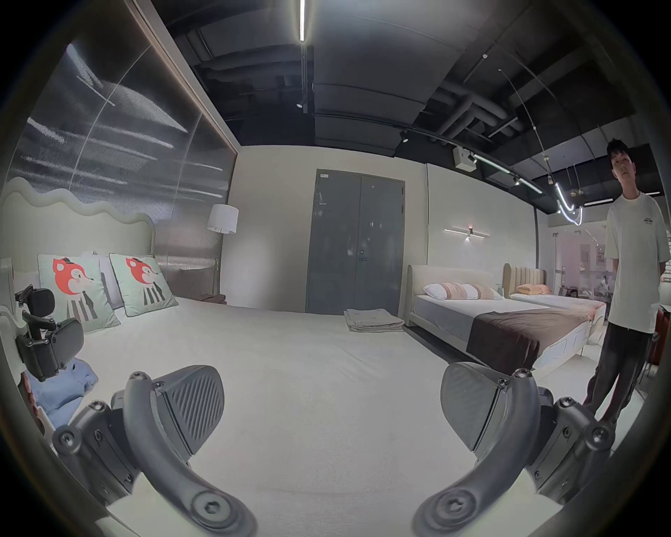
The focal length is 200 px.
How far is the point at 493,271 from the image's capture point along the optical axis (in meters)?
3.128

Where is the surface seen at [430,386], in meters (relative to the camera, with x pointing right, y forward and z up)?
(0.281, 0.478, -0.345)

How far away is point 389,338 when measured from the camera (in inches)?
35.20

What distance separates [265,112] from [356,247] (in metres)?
3.005

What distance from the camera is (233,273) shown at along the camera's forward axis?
2750 mm

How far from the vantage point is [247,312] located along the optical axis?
1.139m

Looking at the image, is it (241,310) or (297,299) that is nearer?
(241,310)

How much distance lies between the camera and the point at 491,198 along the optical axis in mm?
3120

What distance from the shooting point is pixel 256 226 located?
9.116ft

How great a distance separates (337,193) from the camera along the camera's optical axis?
9.454ft

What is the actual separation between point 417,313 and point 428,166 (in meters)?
2.528

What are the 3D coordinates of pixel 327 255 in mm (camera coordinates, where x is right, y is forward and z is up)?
(-120, 2887, 201)

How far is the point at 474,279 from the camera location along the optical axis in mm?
2828

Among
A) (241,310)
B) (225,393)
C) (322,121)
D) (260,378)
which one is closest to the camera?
(225,393)

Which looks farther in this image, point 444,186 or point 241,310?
point 444,186

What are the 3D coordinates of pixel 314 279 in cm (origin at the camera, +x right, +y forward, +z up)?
(-30.8, 287.4, -14.0)

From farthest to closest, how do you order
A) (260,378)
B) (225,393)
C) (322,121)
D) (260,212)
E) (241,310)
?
(260,212)
(322,121)
(241,310)
(260,378)
(225,393)

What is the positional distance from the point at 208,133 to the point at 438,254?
3.854 m

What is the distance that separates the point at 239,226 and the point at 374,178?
2.250 metres

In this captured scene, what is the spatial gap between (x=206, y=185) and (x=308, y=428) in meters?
2.796

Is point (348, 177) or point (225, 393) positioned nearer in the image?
point (225, 393)

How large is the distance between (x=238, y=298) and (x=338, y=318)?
2145 millimetres

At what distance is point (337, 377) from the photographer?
538 millimetres
